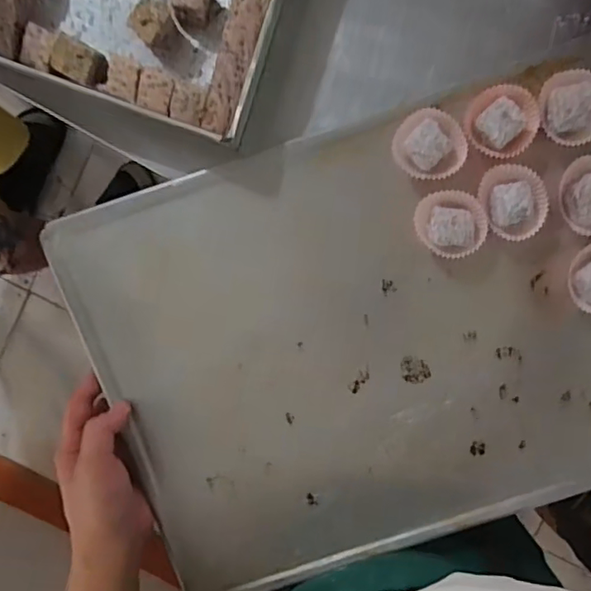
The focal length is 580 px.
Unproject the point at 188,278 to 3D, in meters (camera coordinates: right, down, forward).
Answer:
(-0.081, -0.011, 0.460)

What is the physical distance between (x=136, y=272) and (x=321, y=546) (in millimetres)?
262

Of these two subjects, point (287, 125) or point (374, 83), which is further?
point (287, 125)

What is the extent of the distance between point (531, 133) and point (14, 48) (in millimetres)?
368

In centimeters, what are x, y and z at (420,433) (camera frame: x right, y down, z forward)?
(10.0, 11.0, 44.4)

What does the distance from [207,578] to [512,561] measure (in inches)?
9.78

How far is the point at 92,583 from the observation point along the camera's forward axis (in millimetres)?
401

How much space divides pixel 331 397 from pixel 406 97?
0.765 feet

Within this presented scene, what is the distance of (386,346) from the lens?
44.5 centimetres

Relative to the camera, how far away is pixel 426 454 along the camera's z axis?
0.443 meters

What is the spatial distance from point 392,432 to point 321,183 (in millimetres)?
200

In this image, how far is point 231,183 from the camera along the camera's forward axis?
448mm

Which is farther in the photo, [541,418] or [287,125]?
[287,125]

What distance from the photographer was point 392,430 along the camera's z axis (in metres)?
0.447

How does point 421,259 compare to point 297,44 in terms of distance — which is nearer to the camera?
point 421,259

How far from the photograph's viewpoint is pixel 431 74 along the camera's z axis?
17.07 inches

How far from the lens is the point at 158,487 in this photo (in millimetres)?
459

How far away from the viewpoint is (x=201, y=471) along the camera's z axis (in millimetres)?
459

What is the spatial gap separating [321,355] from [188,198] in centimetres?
15.4

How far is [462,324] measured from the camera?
44.1 centimetres

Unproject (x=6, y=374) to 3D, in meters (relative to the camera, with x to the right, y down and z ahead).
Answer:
(-0.604, 0.172, 1.286)
